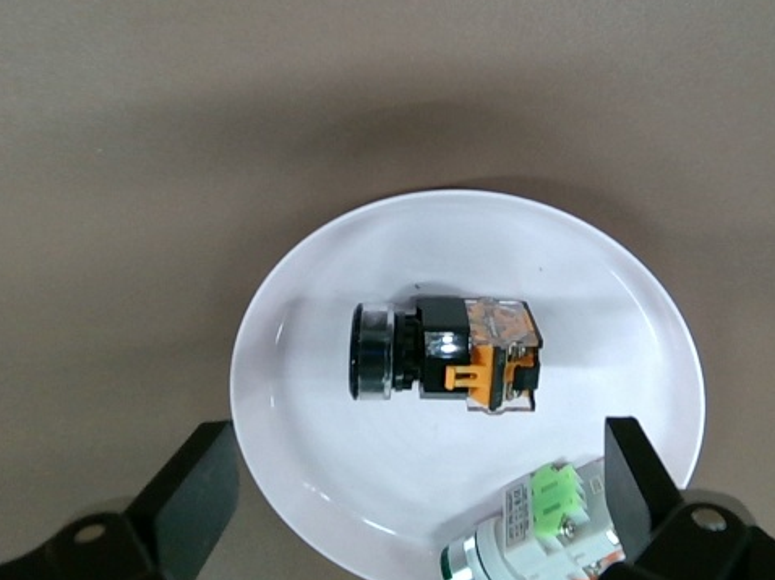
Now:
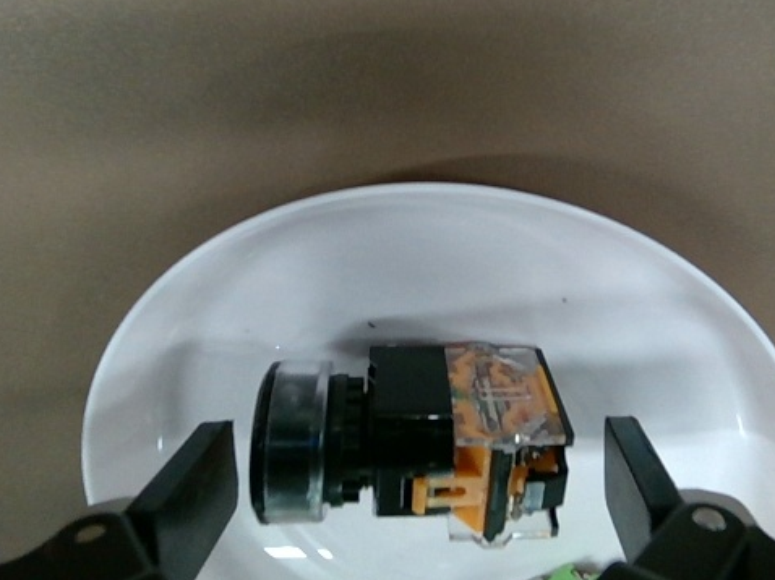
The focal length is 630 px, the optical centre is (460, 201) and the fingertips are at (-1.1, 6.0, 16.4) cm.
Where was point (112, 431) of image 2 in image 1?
[250, 355]
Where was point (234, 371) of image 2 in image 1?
[327, 317]
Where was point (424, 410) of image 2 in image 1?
[452, 328]
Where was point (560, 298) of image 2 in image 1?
[537, 268]
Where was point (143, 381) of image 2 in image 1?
[270, 323]
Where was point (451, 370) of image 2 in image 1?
[469, 310]
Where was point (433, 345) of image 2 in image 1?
[457, 298]
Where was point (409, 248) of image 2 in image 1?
[442, 233]
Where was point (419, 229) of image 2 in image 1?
[448, 220]
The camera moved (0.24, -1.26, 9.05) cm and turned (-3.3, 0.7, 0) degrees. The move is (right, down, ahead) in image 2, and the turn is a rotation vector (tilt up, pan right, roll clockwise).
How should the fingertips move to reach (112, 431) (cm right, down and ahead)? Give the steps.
In image 1: (250, 355)
Lens distortion: small
Corrected for the turn = (250, 355) rotated by (3.3, -0.7, 0) degrees = (244, 318)
Shift in x = 244 − 112 = 132 px
Pixels from centre = 244 − 460 = -216 px
Depth = (focal length × move right − pixels from centre × move ahead) / shift = (630 × 0.24 − (-216) × 9.05) / 132 = (151.2 − (-1954.8)) / 132 = 2106 / 132 = 16.0 cm
Right of the camera ≈ -9.0 cm
Down from the camera ≈ 5.9 cm
From the fingertips = (right, down, depth) − fingertips = (-9.0, 5.9, 16.0) − (-1.1, 6.0, 16.4) = (-7.9, -0.1, -0.4) cm
Would the fingertips close on that exact spot? no
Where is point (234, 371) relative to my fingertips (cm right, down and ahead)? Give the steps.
In image 1: (327, 317)
Lens distortion: small
Corrected for the turn = (327, 317) rotated by (3.3, -0.7, 0) degrees = (320, 280)
Shift in y = 280 − 371 = -91 px
Pixels from centre = 280 − 201 = 79 px
Depth = (focal length × move down − pixels from centre × move ahead) / shift = (630 × (-1.26) − 79 × 9.05) / (-91) = (-793.8 − 714.95) / (-91) = -1508.75 / (-91) = 16.6 cm
Right of the camera = (x − centre x) × depth / focal length = (234 − 460) × 16.6 / 630 = -6.0 cm
Down from the camera = (y − centre y) × depth / focal length = (371 − 201) × 16.6 / 630 = 4.5 cm
From the fingertips = (right, down, depth) − fingertips = (-6.0, 4.5, 16.6) − (-1.1, 6.0, 16.4) = (-4.9, -1.5, 0.2) cm
Would the fingertips close on that exact spot? maybe
